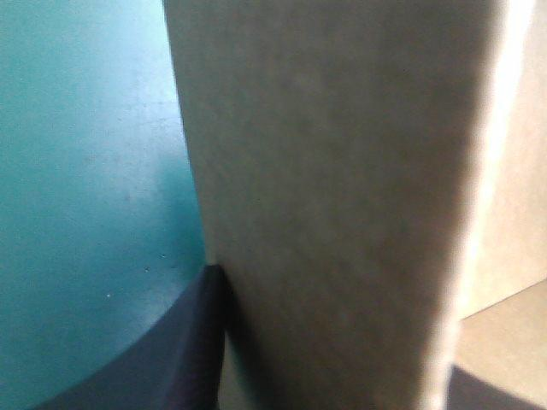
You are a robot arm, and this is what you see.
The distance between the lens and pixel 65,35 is 26.8 centimeters.
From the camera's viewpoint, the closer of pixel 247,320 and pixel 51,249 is pixel 247,320.
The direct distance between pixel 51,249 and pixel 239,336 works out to 19.4 centimeters.
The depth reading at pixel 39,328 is 25.3 centimeters.
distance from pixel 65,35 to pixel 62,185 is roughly 9.5 centimeters
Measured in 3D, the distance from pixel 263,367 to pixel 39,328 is 21.2 centimeters.
